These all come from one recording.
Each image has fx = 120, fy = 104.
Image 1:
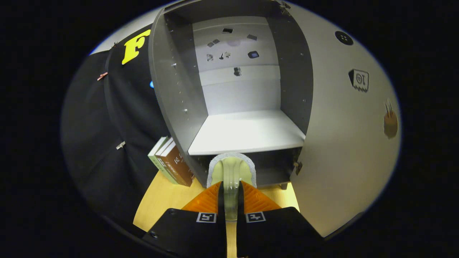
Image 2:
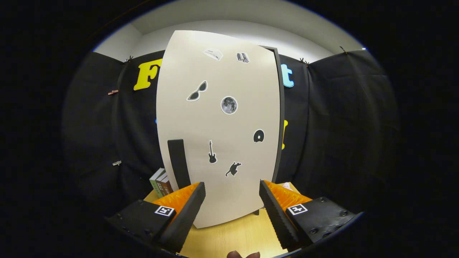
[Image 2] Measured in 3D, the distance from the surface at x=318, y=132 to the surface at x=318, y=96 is 33.2 cm.
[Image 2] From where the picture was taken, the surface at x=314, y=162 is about 81.3 cm away.
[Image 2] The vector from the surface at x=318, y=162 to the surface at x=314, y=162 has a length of 4.9 cm.
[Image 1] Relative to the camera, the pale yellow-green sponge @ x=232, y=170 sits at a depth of 16.1 cm.
